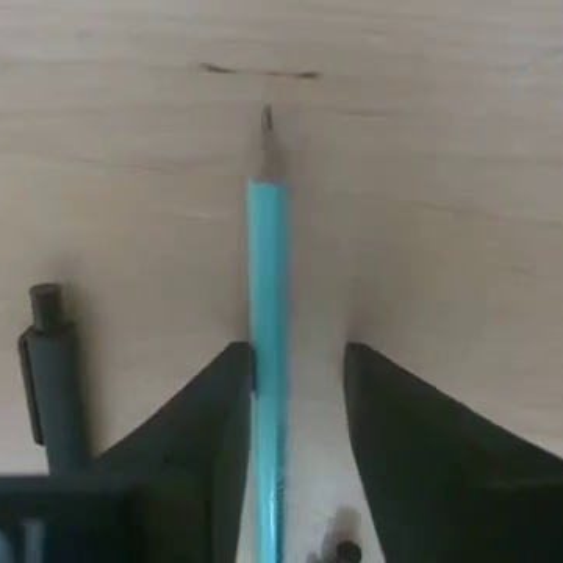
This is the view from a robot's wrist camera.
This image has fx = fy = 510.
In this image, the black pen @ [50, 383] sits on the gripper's left.
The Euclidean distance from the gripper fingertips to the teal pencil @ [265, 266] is 1 in.
